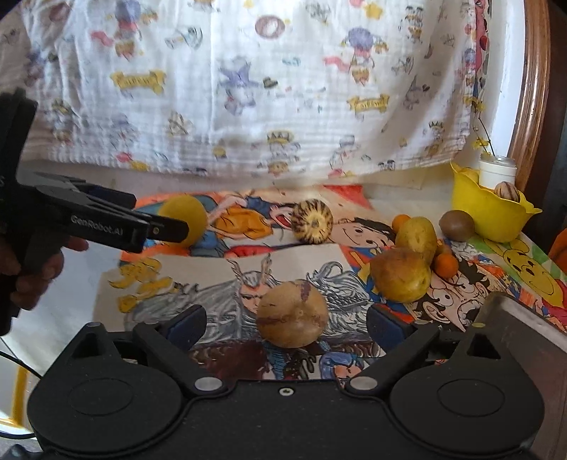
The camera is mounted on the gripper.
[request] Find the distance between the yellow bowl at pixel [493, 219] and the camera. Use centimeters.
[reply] 36.2 centimeters.
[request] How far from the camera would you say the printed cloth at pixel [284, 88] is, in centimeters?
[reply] 28.5 centimeters.
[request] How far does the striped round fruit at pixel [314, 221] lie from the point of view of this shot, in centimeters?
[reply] 28.9 centimeters.
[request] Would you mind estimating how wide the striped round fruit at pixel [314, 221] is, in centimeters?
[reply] 4.7 centimeters.
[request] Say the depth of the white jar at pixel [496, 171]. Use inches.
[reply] 13.8 inches.
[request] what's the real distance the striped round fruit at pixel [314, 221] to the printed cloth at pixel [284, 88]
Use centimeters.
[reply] 16.8 centimeters.
